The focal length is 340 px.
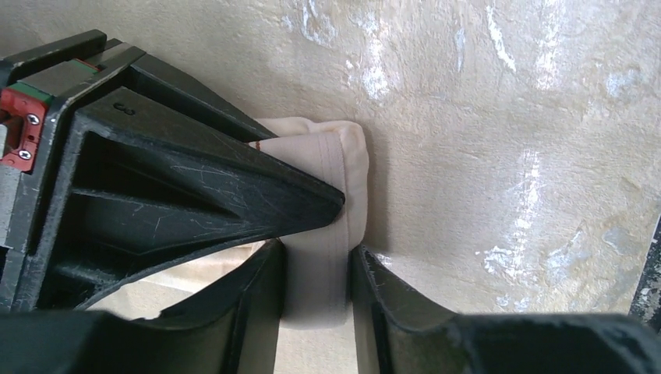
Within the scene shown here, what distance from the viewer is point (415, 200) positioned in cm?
14.0

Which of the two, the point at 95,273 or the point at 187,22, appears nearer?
the point at 95,273

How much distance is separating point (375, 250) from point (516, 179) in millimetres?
65

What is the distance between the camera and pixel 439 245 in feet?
0.472

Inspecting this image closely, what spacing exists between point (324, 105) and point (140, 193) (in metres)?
0.073

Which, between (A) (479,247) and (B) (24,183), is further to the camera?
(A) (479,247)

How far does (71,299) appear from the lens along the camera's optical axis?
0.377ft

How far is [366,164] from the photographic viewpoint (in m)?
0.133

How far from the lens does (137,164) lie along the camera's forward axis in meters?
0.099

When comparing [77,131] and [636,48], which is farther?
[636,48]

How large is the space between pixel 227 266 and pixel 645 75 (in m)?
0.182

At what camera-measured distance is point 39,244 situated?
0.308 ft

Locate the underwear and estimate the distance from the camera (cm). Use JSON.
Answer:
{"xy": [316, 269], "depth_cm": 13.2}

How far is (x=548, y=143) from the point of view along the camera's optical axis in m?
0.121

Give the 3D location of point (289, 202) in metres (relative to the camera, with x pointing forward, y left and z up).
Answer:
(0.115, 0.015, -0.005)

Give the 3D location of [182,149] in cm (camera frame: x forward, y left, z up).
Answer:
(9.4, 4.3, 1.1)

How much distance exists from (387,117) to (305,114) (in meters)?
0.033

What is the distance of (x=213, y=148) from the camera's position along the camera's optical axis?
0.101 m
